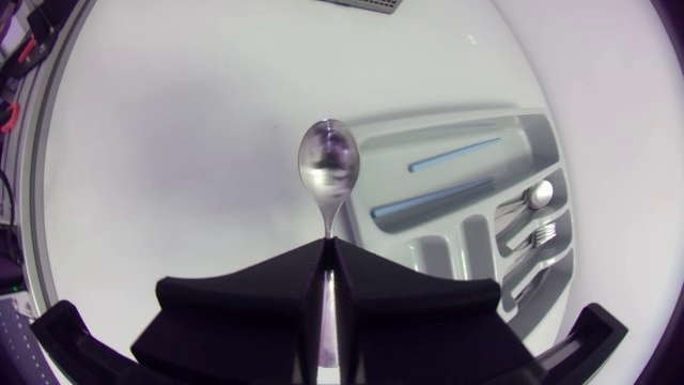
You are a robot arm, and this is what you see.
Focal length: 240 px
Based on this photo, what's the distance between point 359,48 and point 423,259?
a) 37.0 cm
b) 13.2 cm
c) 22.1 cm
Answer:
c)
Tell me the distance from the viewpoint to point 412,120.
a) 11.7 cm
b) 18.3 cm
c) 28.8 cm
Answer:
b)
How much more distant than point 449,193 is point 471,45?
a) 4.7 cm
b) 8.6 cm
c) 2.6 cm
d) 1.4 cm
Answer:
b)
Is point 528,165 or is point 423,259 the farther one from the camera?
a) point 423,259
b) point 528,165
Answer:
b)
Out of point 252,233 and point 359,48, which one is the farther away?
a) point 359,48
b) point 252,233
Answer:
a)
